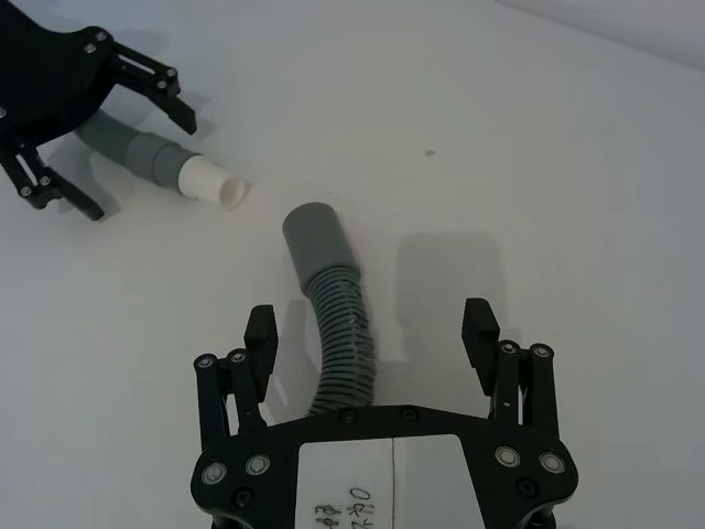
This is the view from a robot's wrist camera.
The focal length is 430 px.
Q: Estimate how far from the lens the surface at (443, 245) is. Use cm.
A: 20.2
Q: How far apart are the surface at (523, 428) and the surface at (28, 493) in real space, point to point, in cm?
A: 19.3
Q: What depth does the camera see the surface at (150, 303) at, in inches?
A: 8.2
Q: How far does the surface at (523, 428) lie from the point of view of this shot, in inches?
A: 4.5
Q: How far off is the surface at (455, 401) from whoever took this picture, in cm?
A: 16.8
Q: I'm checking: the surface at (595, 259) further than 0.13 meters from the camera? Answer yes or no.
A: Yes
